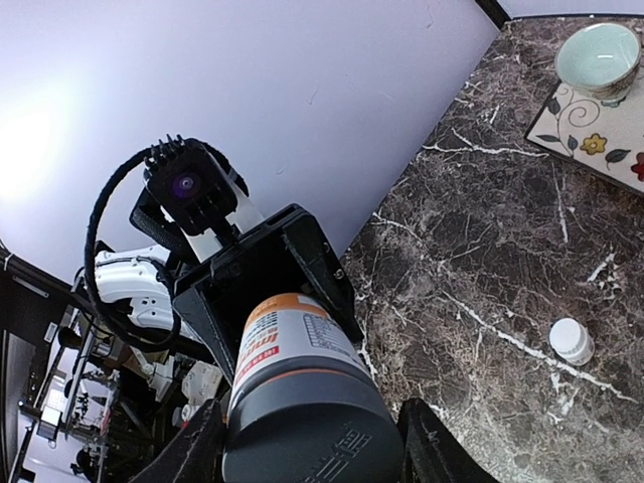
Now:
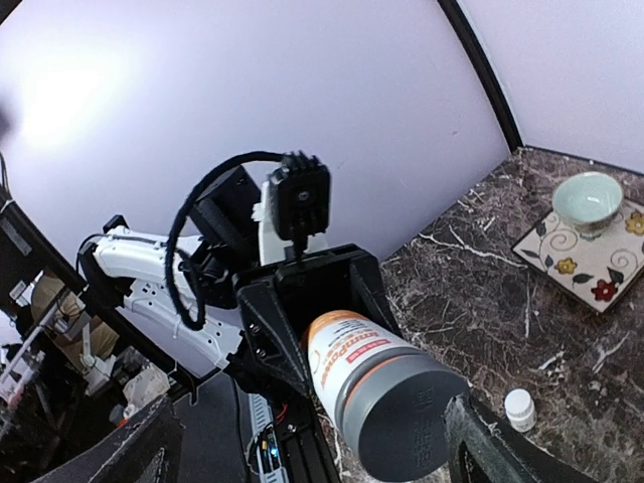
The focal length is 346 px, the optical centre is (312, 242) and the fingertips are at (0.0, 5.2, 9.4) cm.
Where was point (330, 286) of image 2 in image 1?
[276, 261]
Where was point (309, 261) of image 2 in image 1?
[243, 242]
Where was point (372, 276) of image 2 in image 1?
[307, 241]
